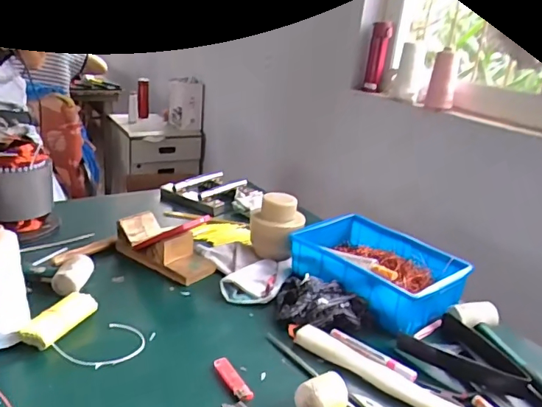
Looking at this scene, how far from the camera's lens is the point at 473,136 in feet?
4.303

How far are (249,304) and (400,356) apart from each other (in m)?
0.264

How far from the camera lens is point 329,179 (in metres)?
1.983

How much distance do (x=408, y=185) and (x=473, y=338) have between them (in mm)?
873

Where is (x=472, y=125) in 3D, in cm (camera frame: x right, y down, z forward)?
(54.9, -21.2, 131.7)

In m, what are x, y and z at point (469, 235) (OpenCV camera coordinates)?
(0.550, 0.089, 1.340)

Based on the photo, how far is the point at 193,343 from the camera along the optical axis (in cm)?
72.3

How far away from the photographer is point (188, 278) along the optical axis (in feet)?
2.932

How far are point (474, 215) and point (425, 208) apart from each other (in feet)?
0.817

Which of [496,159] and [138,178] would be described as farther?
[138,178]

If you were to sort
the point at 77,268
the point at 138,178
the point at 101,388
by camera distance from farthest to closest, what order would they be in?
the point at 138,178 > the point at 77,268 > the point at 101,388

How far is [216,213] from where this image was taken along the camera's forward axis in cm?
122.9

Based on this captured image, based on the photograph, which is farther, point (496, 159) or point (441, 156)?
point (441, 156)

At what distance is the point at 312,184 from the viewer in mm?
2095

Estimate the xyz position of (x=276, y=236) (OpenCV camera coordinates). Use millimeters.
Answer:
(11, 66, 981)

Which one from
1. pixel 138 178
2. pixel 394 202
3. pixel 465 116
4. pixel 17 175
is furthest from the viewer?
pixel 138 178

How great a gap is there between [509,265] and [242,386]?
0.811 metres

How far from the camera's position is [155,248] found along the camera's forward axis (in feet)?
3.060

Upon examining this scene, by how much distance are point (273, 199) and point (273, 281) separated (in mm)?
181

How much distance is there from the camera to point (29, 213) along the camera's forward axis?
1.001 metres

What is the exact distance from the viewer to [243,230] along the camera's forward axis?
3.836ft

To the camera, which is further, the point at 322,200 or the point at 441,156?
the point at 322,200

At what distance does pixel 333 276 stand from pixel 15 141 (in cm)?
69.3
